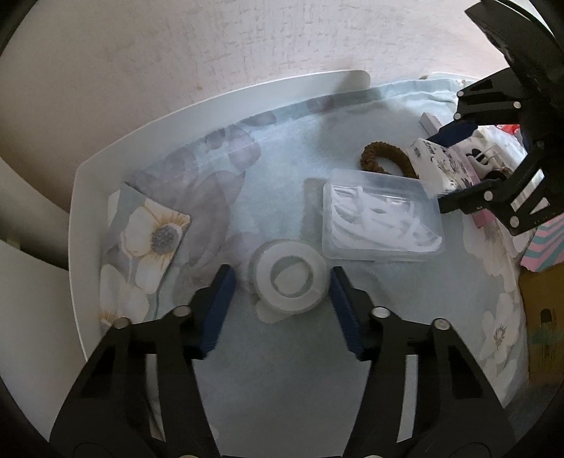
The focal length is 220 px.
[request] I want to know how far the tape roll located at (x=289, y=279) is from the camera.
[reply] approx. 129 millimeters
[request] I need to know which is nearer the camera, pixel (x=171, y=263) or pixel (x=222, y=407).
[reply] pixel (x=222, y=407)
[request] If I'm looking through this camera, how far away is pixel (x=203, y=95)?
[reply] approx. 145 millimeters
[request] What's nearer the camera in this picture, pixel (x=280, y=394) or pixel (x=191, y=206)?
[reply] pixel (x=280, y=394)
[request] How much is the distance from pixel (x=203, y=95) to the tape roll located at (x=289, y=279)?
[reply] approx. 155 millimeters
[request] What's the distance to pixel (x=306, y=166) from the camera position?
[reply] approx. 163 millimeters
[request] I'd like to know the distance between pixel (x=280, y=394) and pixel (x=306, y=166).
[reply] approx. 163 millimeters
